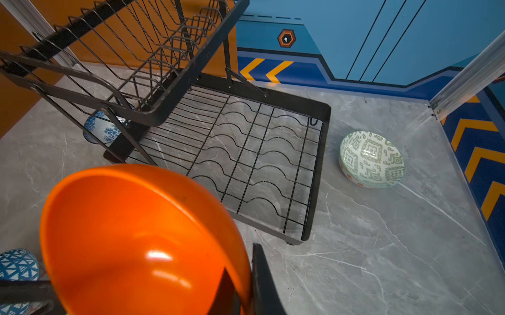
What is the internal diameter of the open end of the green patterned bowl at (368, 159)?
10.9 cm.
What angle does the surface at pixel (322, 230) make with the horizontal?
0 degrees.
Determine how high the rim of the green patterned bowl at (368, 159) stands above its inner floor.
4.5 cm.
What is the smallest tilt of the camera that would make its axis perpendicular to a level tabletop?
29 degrees.
